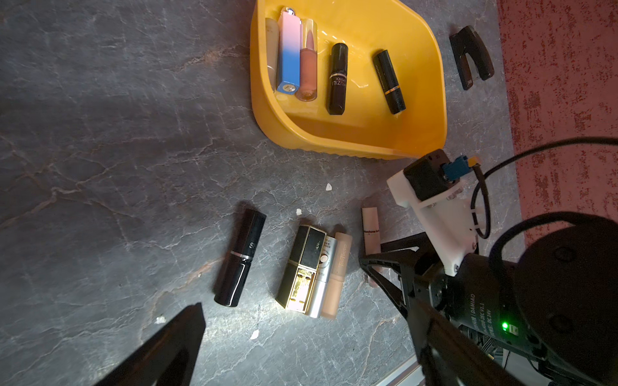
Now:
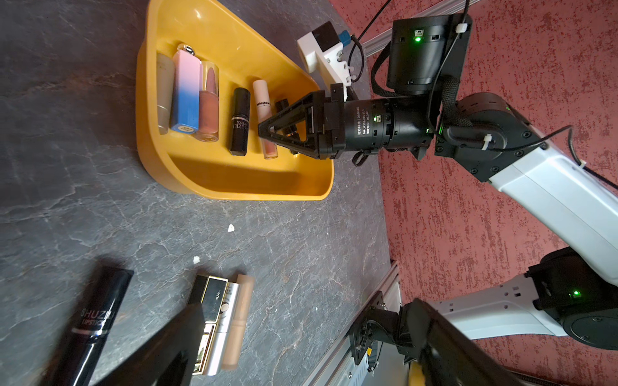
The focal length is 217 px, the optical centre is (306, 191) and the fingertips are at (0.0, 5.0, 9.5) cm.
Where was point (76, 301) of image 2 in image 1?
[215, 227]
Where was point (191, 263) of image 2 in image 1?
[294, 214]
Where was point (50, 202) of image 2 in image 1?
[198, 149]
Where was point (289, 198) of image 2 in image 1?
[390, 152]
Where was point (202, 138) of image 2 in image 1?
[303, 96]
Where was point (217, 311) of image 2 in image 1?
[317, 260]
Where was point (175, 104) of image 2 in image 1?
[280, 64]
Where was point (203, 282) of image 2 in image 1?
[305, 231]
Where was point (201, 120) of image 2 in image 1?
[301, 78]
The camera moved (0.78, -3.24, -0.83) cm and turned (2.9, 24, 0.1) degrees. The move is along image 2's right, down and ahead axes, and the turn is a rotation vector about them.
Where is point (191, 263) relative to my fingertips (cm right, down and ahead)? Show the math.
In image 1: (294, 214)
Lens distortion: small, but non-square pixels can throw off triangulation
Depth ≈ 21.6 cm
Right of the camera ≈ -11.5 cm
Down from the camera ≈ 6.7 cm
Offset = (right, down, depth) − fingertips = (-11.5, 6.7, 21.6) − (0.0, 5.0, 9.5) = (-11.5, 1.7, 12.1) cm
Between the fingers? no
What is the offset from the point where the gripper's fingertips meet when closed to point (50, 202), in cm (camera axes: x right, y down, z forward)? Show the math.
In image 1: (198, 149)
Lens distortion: small, but non-square pixels can throw off triangulation
Depth ≈ 14.6 cm
Right of the camera = (x − centre x) × depth / focal length = (50 − 306) × 14.6 / 217 = -17.2 cm
Down from the camera = (y − centre y) × depth / focal length = (202 − 191) × 14.6 / 217 = 0.7 cm
Offset = (right, down, depth) − fingertips = (-17.2, 0.7, 14.6) − (0.0, 5.0, 9.5) = (-17.2, -4.3, 5.1) cm
Between the fingers? no
